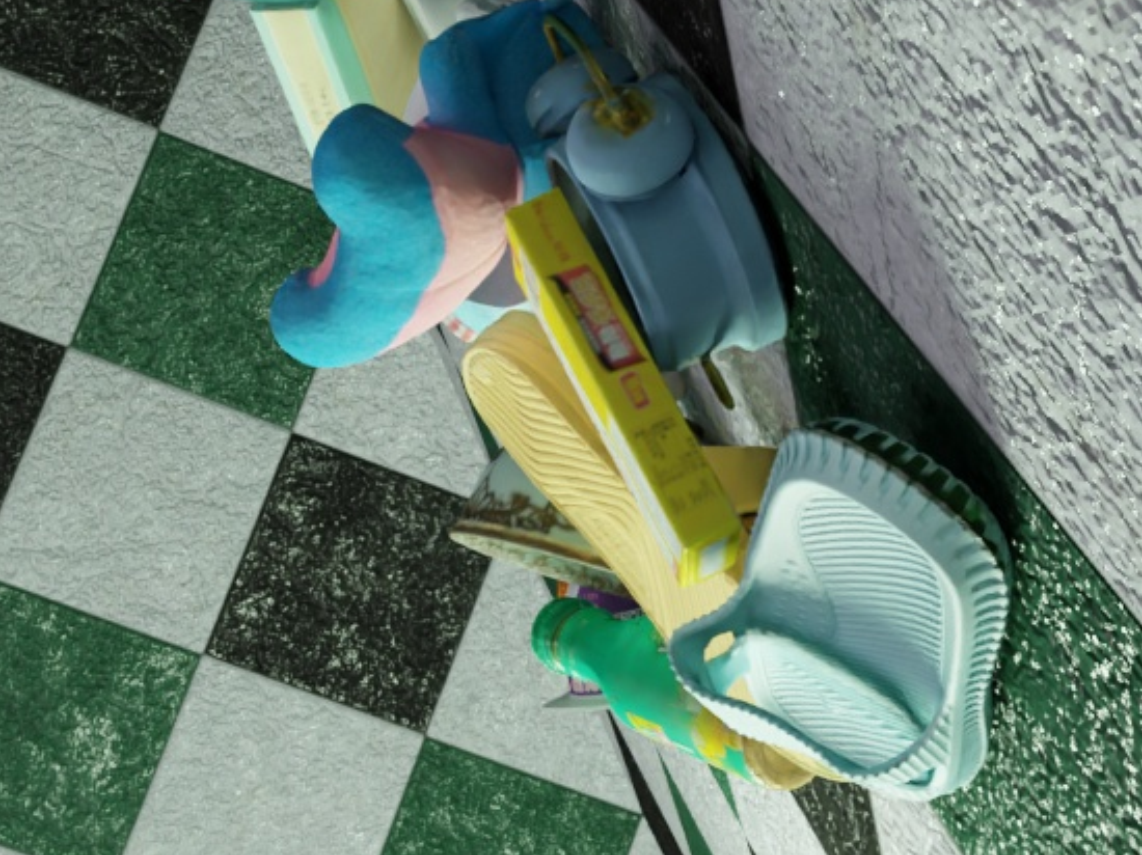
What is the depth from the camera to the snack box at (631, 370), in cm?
74.2
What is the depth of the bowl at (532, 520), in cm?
101.8
